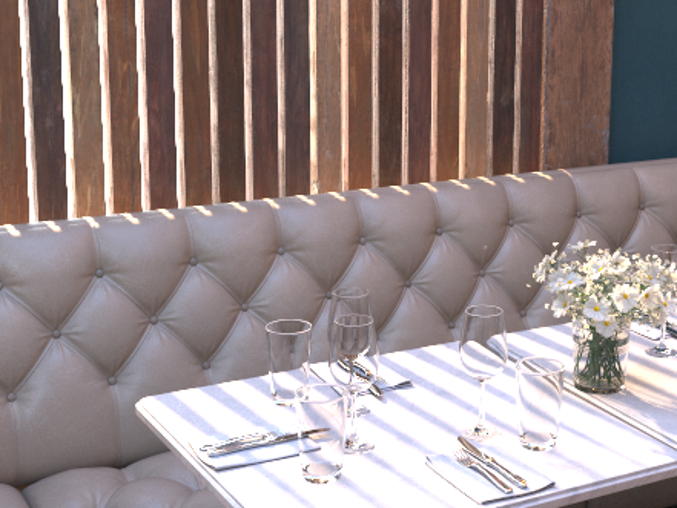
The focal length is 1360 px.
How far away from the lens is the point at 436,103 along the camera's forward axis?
3985mm

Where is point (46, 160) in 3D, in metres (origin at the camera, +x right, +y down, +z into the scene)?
(-0.73, -0.24, 3.55)

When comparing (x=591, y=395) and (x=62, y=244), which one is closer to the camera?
(x=591, y=395)

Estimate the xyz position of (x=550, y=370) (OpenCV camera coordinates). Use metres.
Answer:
(0.40, 0.22, 2.53)

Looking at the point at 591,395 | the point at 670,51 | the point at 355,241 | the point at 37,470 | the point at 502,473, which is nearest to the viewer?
the point at 502,473

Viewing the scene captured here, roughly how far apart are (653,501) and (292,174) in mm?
1336

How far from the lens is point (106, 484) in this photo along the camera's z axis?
10.9 feet

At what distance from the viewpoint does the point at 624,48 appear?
427 cm

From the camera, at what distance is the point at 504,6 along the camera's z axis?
4.00 m

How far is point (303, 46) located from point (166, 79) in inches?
15.5

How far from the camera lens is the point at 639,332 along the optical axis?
3.15m

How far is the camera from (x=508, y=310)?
3.89 meters

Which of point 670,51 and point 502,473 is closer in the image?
point 502,473

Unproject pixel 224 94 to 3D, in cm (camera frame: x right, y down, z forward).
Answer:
(-30, -43, 370)

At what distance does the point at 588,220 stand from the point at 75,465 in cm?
164

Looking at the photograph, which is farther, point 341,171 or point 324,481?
point 341,171

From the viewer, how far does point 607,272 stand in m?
2.71

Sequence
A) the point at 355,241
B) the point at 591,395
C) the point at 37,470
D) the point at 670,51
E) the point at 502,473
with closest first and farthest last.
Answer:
the point at 502,473, the point at 591,395, the point at 37,470, the point at 355,241, the point at 670,51

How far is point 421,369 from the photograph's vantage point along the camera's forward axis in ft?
9.66

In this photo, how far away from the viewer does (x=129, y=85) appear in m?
3.59

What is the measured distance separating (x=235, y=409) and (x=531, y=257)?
1.43 m

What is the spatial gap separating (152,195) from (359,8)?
0.77 meters

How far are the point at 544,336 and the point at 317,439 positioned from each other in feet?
3.10
